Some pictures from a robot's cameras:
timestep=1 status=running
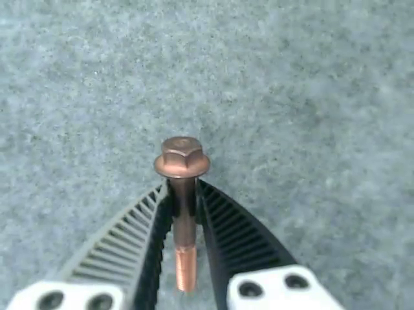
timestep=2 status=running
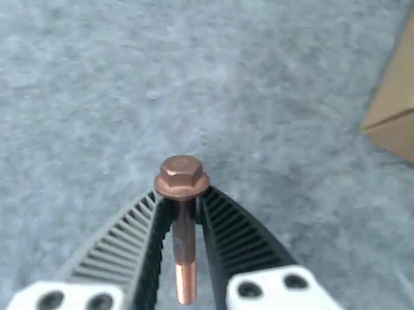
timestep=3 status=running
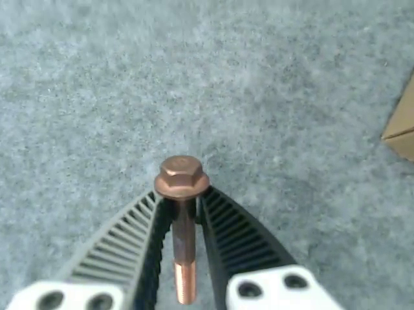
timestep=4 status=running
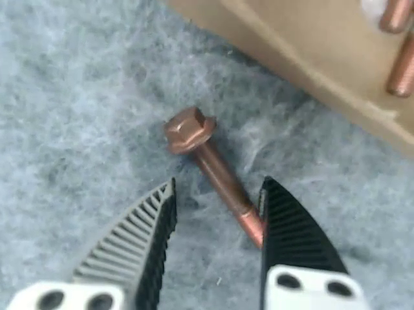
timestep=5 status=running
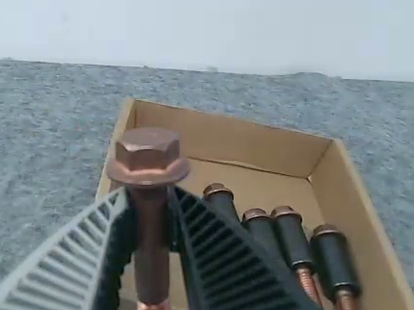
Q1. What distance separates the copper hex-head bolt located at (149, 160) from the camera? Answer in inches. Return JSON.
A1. {"value_in": 4.5}

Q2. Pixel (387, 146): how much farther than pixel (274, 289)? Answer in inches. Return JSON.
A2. {"value_in": 15.7}

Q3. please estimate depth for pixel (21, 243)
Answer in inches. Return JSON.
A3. {"value_in": 10.4}

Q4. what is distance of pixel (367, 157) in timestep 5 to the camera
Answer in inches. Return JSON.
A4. {"value_in": 18.1}

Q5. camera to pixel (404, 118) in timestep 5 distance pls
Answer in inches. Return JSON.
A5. {"value_in": 22.6}

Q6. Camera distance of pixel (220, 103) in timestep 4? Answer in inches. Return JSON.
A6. {"value_in": 4.6}

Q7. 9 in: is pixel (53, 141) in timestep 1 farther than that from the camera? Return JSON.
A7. {"value": false}

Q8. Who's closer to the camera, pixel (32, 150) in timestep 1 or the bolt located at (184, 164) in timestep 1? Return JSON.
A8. {"value": "bolt located at (184, 164) in timestep 1"}

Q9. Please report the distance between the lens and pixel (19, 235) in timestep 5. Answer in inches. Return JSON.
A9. {"value_in": 10.7}

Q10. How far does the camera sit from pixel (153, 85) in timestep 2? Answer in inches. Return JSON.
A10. {"value_in": 6.4}

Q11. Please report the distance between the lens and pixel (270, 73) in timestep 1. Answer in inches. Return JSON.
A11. {"value_in": 5.9}

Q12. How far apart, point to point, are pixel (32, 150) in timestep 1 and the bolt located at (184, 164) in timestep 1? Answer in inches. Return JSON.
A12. {"value_in": 3.0}

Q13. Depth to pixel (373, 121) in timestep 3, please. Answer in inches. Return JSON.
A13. {"value_in": 6.5}

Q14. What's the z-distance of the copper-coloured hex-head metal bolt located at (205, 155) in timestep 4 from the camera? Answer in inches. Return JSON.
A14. {"value_in": 4.4}

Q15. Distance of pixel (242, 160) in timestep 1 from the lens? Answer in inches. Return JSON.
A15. {"value_in": 5.6}

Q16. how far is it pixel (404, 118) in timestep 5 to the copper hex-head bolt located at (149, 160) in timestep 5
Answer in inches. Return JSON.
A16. {"value_in": 21.1}

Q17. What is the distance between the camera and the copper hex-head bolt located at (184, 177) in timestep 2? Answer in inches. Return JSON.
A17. {"value_in": 4.4}

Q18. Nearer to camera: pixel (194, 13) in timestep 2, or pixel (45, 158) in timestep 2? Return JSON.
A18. {"value": "pixel (45, 158) in timestep 2"}

